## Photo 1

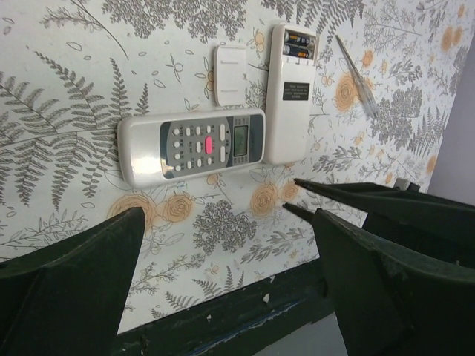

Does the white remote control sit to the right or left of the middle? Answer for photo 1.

left

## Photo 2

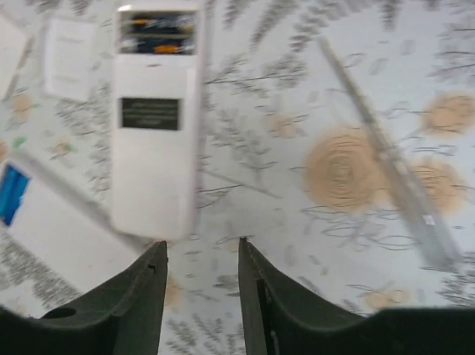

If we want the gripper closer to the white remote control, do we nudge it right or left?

left

